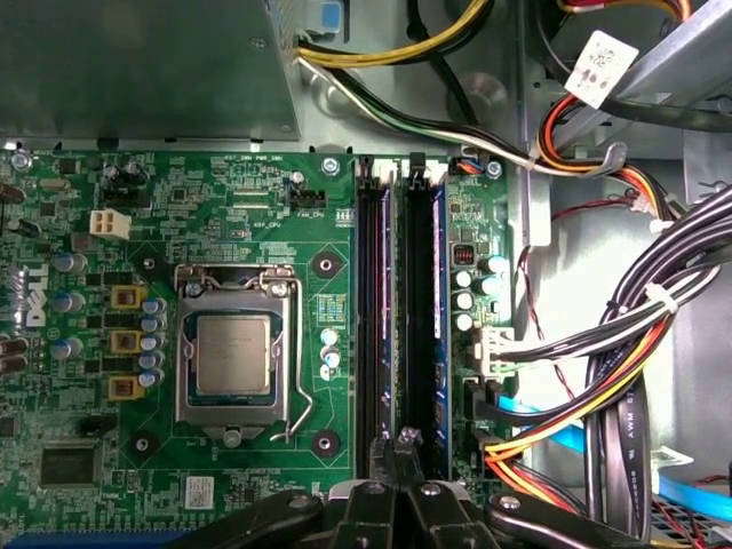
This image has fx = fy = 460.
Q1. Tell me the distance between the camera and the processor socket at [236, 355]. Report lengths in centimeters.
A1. 18.6 cm

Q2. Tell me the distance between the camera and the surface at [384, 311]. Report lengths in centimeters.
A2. 19.0 cm

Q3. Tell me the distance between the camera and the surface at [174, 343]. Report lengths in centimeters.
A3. 18.8 cm

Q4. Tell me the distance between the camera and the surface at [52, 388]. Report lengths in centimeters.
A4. 18.7 cm

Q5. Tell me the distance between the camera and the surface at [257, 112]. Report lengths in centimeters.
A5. 18.0 cm

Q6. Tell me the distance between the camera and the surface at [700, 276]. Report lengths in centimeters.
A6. 14.5 cm

